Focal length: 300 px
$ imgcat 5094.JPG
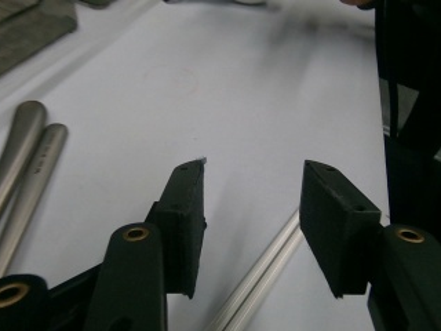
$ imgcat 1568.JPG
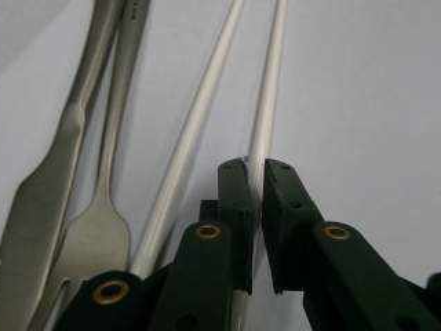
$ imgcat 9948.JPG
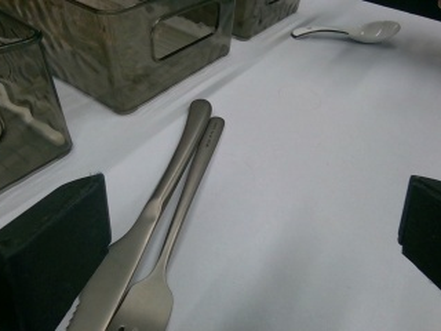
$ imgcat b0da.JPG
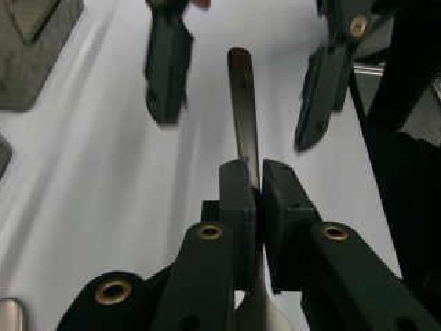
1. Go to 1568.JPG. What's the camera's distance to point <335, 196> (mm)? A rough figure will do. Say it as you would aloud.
One hundred sixteen millimetres.
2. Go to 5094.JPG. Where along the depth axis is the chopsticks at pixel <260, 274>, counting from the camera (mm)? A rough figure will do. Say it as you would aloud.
One hundred forty-four millimetres.
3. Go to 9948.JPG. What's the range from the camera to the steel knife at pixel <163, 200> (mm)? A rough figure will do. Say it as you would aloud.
One hundred seventy-six millimetres.
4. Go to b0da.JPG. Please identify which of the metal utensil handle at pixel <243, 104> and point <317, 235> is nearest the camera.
Point <317, 235>.
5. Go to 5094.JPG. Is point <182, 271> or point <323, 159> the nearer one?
Point <182, 271>.
